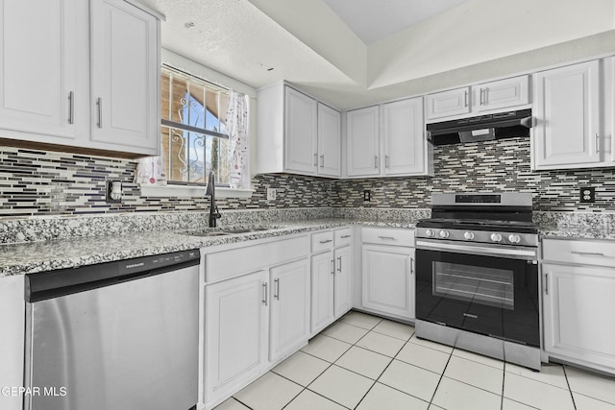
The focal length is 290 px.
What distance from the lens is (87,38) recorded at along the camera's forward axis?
1.40 metres

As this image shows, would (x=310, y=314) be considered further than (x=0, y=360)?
Yes

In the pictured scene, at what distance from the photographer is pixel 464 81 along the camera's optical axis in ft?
8.37

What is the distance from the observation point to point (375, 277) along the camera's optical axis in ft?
9.25

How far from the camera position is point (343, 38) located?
2.48 metres

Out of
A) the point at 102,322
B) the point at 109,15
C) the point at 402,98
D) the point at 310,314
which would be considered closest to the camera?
the point at 102,322

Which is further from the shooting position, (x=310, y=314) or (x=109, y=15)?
(x=310, y=314)

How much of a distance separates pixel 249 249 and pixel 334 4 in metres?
2.05

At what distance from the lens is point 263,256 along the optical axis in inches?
73.6

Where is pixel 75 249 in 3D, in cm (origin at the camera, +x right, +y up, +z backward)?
(-99, -19, -125)

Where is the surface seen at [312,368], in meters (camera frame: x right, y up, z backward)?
(0.04, -1.14, -2.02)

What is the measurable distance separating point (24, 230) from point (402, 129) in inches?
117

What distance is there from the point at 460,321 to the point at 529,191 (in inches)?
52.2

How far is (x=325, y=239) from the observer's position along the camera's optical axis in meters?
2.50

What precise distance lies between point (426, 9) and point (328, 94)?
1.07m

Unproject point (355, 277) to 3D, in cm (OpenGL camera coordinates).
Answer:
(48, -73, -294)

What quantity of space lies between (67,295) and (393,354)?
2062 millimetres

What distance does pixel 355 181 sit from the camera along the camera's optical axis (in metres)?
3.65

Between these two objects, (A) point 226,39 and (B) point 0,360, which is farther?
(A) point 226,39

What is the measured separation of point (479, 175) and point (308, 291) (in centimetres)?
199

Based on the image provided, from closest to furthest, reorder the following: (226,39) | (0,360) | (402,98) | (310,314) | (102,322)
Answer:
(0,360)
(102,322)
(226,39)
(310,314)
(402,98)

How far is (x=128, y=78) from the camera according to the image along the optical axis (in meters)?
1.55

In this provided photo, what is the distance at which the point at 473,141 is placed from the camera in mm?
2805
